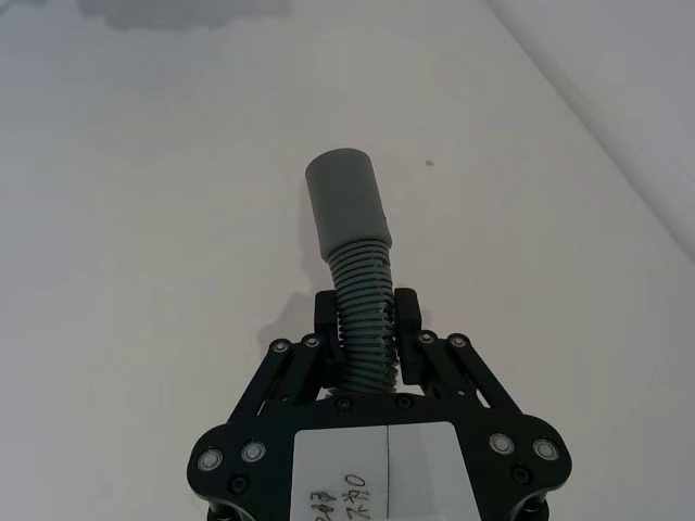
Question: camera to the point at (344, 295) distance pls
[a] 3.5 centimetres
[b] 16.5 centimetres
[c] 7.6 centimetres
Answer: [b]

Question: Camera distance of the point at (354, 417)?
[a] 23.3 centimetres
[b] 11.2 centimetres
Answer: [b]

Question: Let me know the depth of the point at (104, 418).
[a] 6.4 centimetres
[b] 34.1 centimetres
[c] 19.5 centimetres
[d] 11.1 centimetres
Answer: [c]

